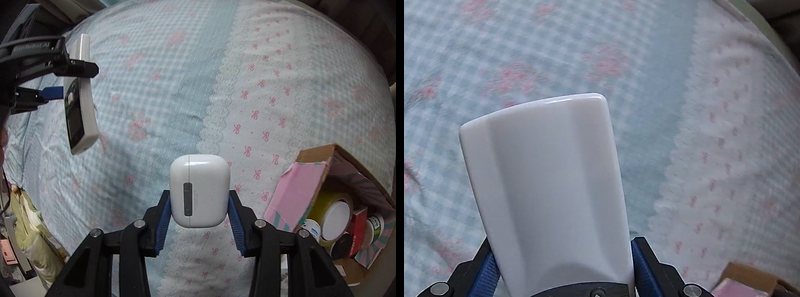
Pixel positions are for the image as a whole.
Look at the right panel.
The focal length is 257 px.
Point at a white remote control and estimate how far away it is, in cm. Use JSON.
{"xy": [551, 191], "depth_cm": 8.9}
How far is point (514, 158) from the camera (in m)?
0.088
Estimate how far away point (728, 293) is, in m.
0.302
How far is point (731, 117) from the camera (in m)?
0.332
